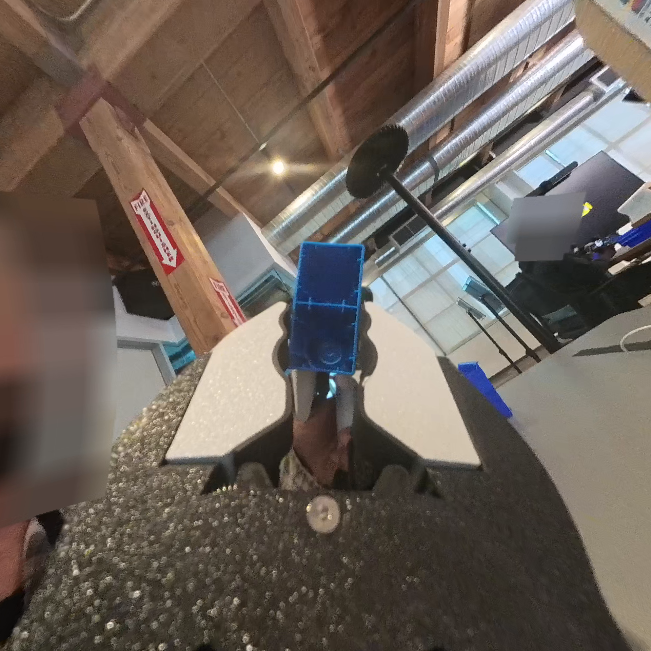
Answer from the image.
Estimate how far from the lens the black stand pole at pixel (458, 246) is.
Somewhere near 129.9 centimetres.
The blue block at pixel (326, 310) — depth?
That's 13.0 centimetres.
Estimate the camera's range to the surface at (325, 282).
The camera is 13.7 centimetres from the surface at (325, 282).
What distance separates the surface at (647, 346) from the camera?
It's roughly 39.3 centimetres from the lens.
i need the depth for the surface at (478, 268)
About 126.9 centimetres from the camera.
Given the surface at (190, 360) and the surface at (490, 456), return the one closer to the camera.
The surface at (490, 456) is nearer.
